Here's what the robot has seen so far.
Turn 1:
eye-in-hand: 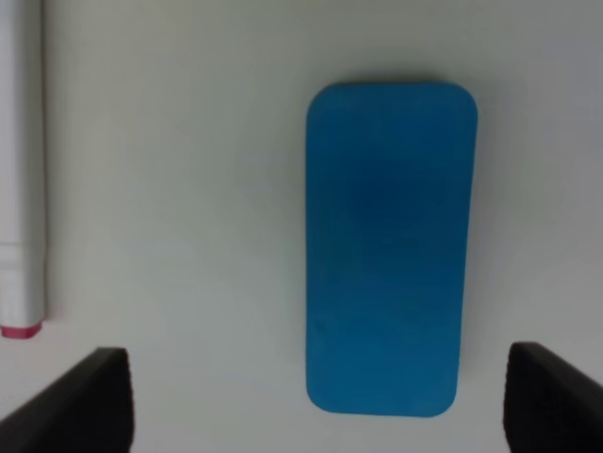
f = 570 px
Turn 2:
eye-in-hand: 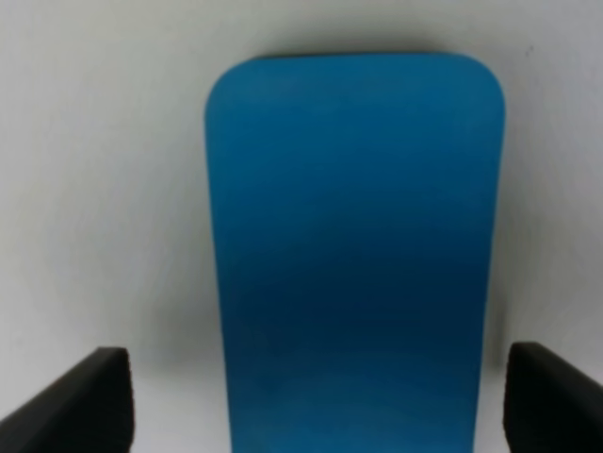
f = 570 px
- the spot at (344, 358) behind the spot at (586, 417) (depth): 23 mm
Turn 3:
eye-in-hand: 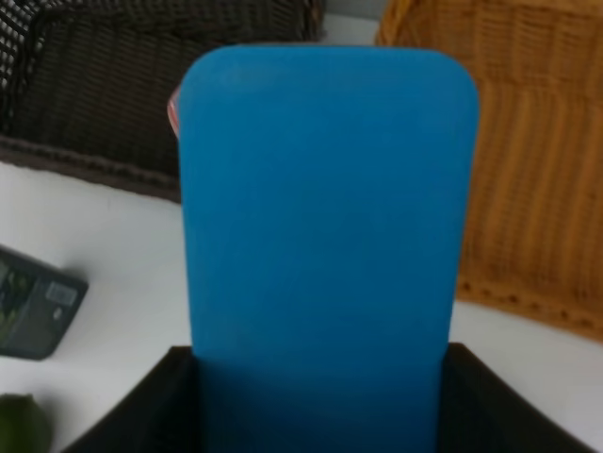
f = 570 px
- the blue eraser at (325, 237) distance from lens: 99 mm
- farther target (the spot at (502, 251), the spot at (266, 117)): the spot at (502, 251)
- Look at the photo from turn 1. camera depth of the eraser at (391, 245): 176 mm
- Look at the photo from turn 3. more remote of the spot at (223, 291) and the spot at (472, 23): the spot at (472, 23)
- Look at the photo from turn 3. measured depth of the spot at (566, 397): 100 mm
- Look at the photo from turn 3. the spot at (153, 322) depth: 413 mm
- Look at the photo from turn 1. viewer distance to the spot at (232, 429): 217 mm
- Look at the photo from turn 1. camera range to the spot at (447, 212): 172 mm
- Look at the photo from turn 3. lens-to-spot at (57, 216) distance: 456 mm
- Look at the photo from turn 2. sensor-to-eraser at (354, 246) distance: 104 mm
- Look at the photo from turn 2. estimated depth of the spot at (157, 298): 128 mm
